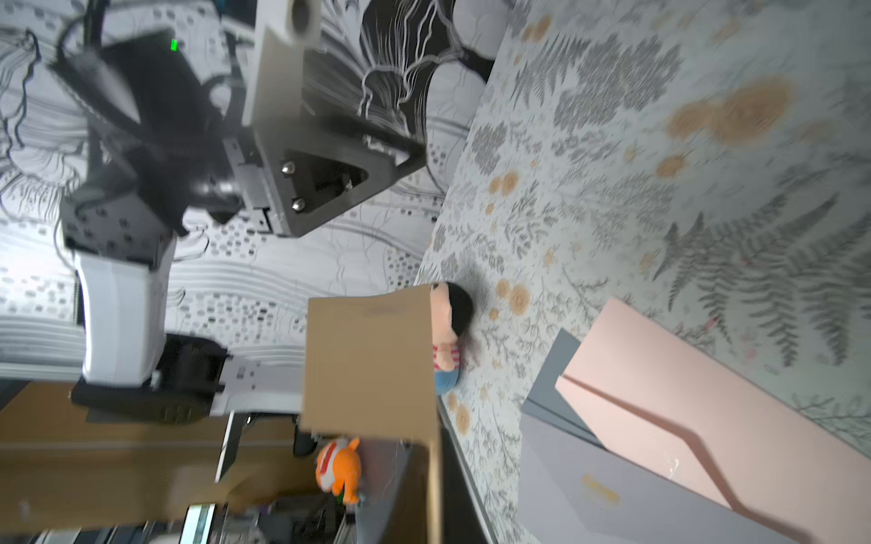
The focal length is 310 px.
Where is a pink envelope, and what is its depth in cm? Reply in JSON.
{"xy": [672, 412], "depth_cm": 23.6}
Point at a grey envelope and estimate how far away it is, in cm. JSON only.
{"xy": [591, 499], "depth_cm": 26.5}
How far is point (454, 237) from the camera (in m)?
0.620
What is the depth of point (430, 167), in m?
0.723
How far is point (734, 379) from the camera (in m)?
0.210
